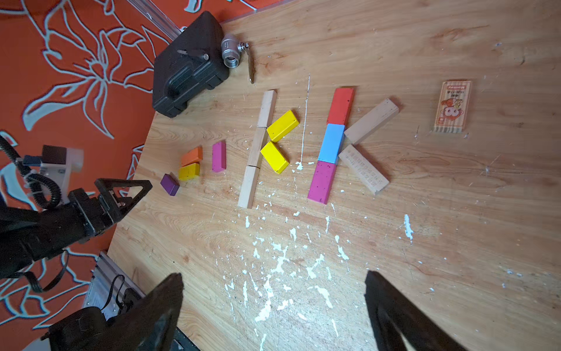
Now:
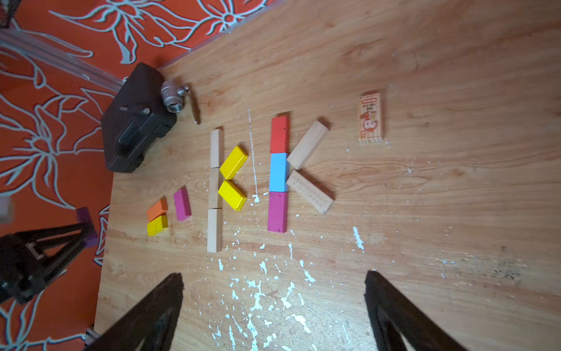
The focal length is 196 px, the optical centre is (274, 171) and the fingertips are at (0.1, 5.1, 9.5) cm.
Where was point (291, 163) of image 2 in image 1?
[348, 137]
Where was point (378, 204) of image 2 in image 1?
[440, 197]
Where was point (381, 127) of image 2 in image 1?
[464, 118]
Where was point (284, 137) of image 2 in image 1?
[345, 110]
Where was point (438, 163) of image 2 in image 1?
[525, 167]
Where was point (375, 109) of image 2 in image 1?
[462, 97]
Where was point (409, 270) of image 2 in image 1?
[463, 271]
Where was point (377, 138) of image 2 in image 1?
[457, 128]
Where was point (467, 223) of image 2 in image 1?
[548, 237]
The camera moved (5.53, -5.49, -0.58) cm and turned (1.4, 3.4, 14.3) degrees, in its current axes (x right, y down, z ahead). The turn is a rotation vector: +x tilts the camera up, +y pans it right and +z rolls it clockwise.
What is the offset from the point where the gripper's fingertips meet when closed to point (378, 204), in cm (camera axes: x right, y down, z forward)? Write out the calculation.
Same point in image 1: (440, 197)
Lens distortion: small
With the camera's turn undone = (440, 197) rotated by (-1.4, -3.4, -14.3) degrees = (423, 162)
Parallax in x = 423 − 378 = 45 px
Pixels from centre = 423 − 274 = 149 px
Depth = (focal length × move right − pixels from centre × move ahead) / parallax = (196 × 5.53 − 149 × (-0.58)) / 45 = (1083.88 − (-86.42)) / 45 = 1170.3 / 45 = 26.0 cm
Right of the camera ≈ 13.8 cm
Down from the camera ≈ 4.1 cm
Offset = (right, down, depth) − fingertips = (13.8, 4.1, 26.0) − (0.1, 5.1, 9.5) = (13.7, -1.0, 16.5) cm
Between the fingers? no
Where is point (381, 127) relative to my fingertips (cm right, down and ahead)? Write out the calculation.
Same point in image 1: (464, 118)
Lens distortion: small
With the camera's turn undone = (464, 118) rotated by (-1.4, -3.4, -14.3) degrees = (424, 84)
Parallax in x = 424 − 381 = 43 px
Pixels from centre = 424 − 274 = 150 px
Depth = (focal length × move right − pixels from centre × move ahead) / parallax = (196 × 5.53 − 150 × (-0.58)) / 43 = (1083.88 − (-87)) / 43 = 1170.88 / 43 = 27.2 cm
Right of the camera ≈ 14.8 cm
Down from the camera ≈ -5.6 cm
Offset = (right, down, depth) − fingertips = (14.8, -5.6, 27.2) − (0.1, 5.1, 9.5) = (14.7, -10.7, 17.7) cm
Between the fingers? no
